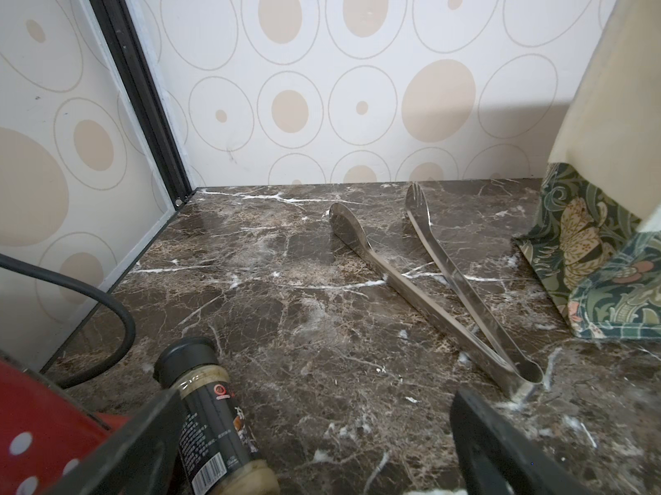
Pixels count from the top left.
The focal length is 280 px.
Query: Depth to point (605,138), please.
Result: around 21.9 cm
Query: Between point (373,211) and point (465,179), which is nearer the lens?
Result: point (373,211)
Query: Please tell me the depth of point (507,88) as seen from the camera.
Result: around 41.0 cm
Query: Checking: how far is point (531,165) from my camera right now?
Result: around 46.7 cm
